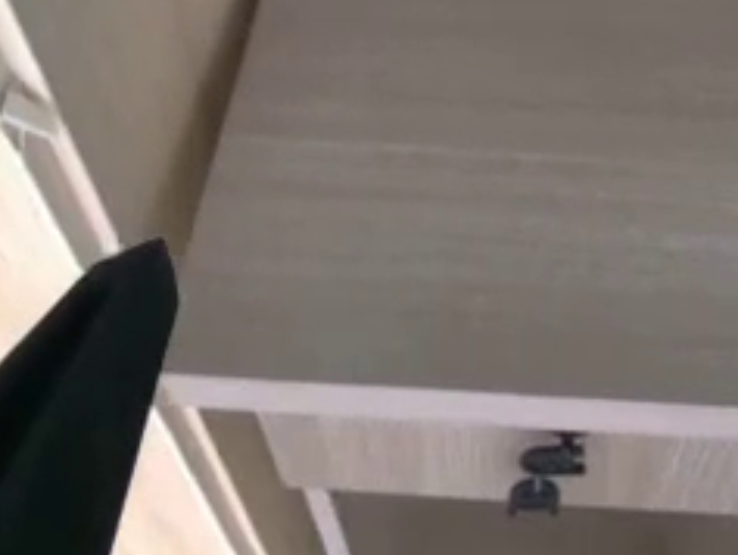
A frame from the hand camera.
Compute the depth of the surface at (468, 406) in camera coordinates.
Answer: 0.402 m.
Which is at less depth: the surface at (546, 250) or the surface at (599, 1)?
Answer: The surface at (546, 250).
How far is the surface at (624, 151) from where the picture was taken?
Answer: 0.468 m.
Say whether the surface at (586, 176) is located less than 1 m from the camera that shot this. Reply YES or NO.
Answer: YES.
